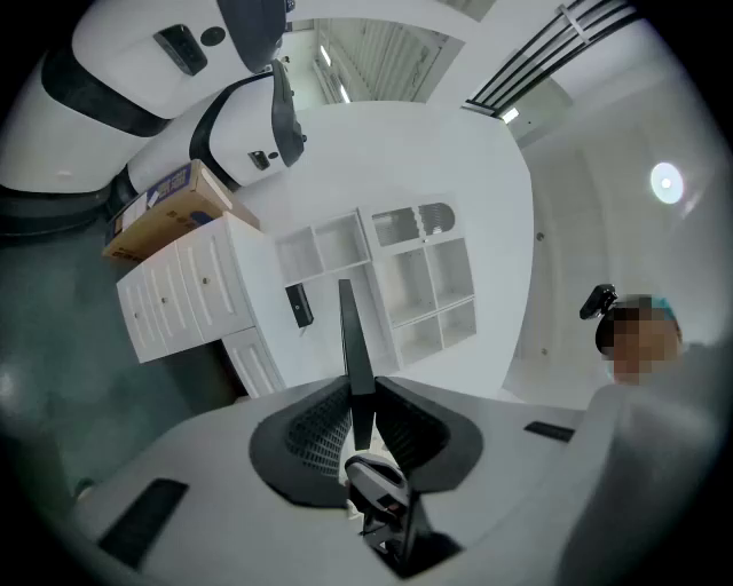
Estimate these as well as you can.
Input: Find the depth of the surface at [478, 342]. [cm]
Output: 133.5 centimeters, roughly.
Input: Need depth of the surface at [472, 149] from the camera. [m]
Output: Roughly 1.185 meters from the viewpoint.
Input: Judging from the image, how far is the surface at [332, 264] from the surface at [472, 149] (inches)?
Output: 66.8 inches
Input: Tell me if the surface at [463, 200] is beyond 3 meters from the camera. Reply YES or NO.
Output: NO
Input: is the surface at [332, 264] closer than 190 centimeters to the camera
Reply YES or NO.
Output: YES
